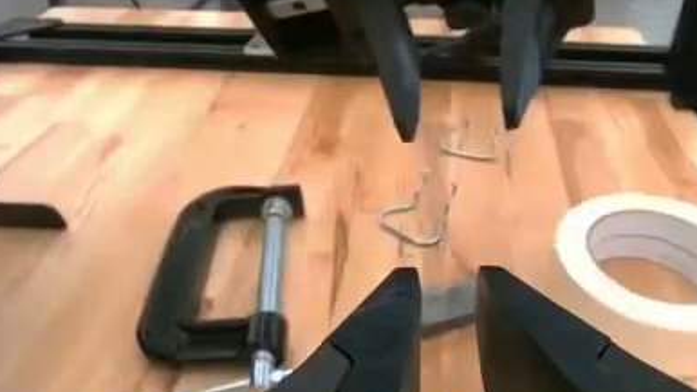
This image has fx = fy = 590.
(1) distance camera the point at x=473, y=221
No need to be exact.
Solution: 16 inches
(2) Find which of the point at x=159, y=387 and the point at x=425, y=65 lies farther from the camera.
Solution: The point at x=425, y=65
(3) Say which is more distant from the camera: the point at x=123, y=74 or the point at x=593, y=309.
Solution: The point at x=123, y=74
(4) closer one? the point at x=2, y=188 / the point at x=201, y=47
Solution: The point at x=2, y=188
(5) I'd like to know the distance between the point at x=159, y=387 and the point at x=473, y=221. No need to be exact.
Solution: 9 inches
